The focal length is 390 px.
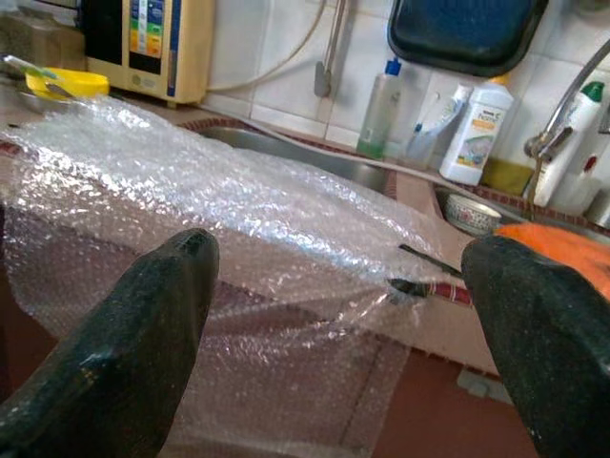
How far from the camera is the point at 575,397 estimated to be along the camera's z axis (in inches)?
2.44

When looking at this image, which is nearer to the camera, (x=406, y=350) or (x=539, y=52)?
(x=406, y=350)

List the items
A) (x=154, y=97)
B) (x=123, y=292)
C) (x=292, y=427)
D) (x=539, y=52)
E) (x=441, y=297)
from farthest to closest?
(x=154, y=97), (x=539, y=52), (x=292, y=427), (x=441, y=297), (x=123, y=292)

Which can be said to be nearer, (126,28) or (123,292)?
(123,292)

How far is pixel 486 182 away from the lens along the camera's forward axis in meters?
0.821

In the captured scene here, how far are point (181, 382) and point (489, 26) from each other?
80.9cm

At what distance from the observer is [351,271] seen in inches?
14.26

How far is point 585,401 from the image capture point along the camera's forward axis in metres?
0.060

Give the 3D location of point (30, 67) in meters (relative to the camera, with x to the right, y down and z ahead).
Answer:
(-0.374, -0.215, 0.524)

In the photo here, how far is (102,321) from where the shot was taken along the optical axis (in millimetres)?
60

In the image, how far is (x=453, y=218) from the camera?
69.3 cm

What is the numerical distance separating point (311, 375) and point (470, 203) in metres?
0.478

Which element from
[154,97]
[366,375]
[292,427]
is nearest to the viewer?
[366,375]

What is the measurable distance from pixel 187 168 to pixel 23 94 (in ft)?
1.170

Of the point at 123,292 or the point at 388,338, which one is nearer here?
the point at 123,292

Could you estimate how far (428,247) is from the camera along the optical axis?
41.6 centimetres

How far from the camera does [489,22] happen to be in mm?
685

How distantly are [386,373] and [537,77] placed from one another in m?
0.681

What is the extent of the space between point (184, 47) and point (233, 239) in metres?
0.546

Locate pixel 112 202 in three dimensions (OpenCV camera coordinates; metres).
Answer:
(-0.200, -0.022, 0.401)

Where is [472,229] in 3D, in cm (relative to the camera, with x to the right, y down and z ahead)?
(29.9, 0.9, 67.8)

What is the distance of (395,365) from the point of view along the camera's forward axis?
0.395 metres

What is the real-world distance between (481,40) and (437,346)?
23.38 inches
